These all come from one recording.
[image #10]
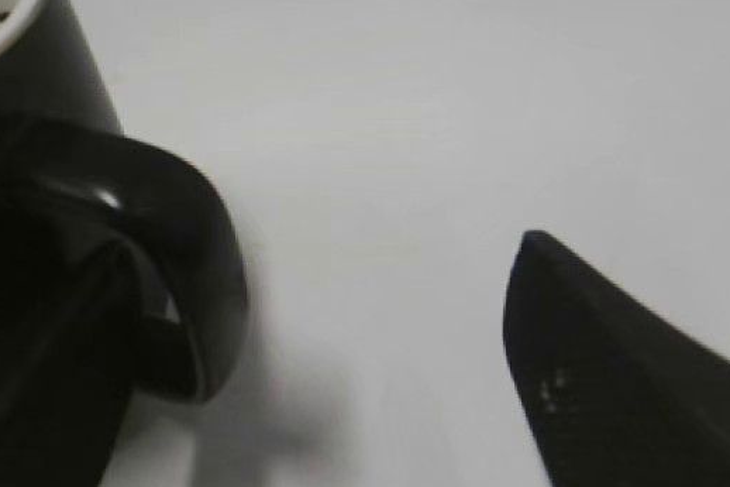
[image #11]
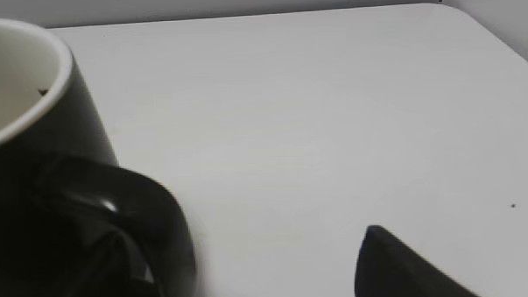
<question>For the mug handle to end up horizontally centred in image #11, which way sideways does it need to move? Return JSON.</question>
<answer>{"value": "right"}</answer>
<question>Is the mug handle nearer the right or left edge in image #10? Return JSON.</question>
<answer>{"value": "left"}</answer>
